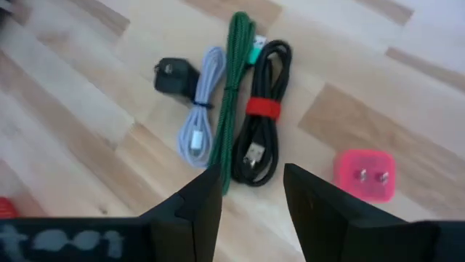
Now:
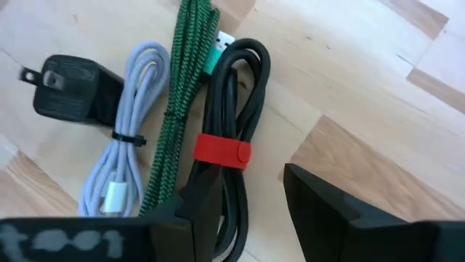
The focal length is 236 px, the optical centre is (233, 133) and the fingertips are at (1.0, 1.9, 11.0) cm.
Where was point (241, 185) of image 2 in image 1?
[274, 128]
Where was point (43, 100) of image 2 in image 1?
[160, 82]
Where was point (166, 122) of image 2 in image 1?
[225, 94]
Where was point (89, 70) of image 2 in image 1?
[183, 65]
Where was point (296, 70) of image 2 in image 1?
[309, 56]
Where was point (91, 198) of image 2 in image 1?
[184, 141]
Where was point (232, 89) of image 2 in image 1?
[268, 71]
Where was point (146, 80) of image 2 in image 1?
[213, 69]
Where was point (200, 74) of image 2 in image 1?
[245, 64]
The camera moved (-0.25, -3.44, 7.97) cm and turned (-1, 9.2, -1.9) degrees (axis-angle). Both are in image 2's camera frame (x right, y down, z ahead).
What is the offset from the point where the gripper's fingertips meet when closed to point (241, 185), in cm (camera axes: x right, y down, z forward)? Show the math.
Match in image 1: (274, 128)
Lens distortion: small
Corrected for the turn = (274, 128) rotated by (1, -9.2, 1.9) degrees = (236, 125)
Disparity in y = 125 − 185 = -60 px
Pixels from centre = 125 − 133 = -8 px
Depth = (focal length × move down − pixels from centre × move ahead) ÷ disparity = (236 × (-3.44) − (-8) × 7.97) ÷ (-60) = (-811.84 − (-63.76)) ÷ (-60) = -748.08 ÷ (-60) = 12.5 cm
Right of the camera = (x − centre x) × depth ÷ focal length = (241 − 233) × 12.5 ÷ 236 = 0.4 cm
Down from the camera = (y − centre y) × depth ÷ focal length = (185 − 133) × 12.5 ÷ 236 = 2.8 cm
From the fingertips = (right, down, depth) − fingertips = (0.4, 2.8, 12.5) − (1.0, 1.9, 11.0) = (-0.6, 0.9, 1.5) cm
Between the fingers? maybe
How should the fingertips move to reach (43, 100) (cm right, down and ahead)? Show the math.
Match in image 1: (160, 82)
Lens distortion: small
Corrected for the turn = (160, 82) rotated by (1, -9.2, 1.9) degrees = (117, 71)
Disparity in x = 117 − 43 = 74 px
Pixels from centre = 117 − 233 = -116 px
Depth = (focal length × move right − pixels from centre × move ahead) ÷ disparity = (236 × (-0.25) − (-116) × 7.97) ÷ 74 = (-59 − (-924.52)) ÷ 74 = 865.52 ÷ 74 = 11.7 cm
Right of the camera ≈ -9.6 cm
Down from the camera ≈ -1.6 cm
From the fingertips = (right, down, depth) − fingertips = (-9.6, -1.6, 11.7) − (1.0, 1.9, 11.0) = (-10.6, -3.5, 0.7) cm
Between the fingers? no
